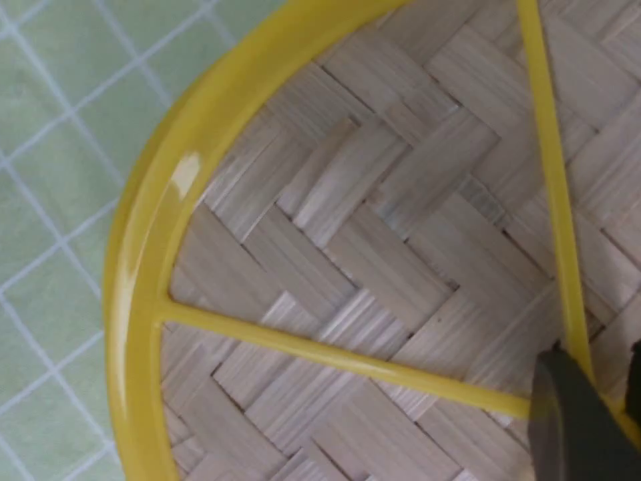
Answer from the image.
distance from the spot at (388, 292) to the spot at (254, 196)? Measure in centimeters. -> 4.4 cm
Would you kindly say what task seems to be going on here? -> The gripper seems to be grasping or reaching for the round item with the yellow rim.
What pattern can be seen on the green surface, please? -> A grid of pale lines
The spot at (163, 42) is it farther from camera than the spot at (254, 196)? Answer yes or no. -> yes
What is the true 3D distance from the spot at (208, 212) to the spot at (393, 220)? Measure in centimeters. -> 5.1 cm
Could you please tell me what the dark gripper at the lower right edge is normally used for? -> It is normally used for grasping and holding objects.
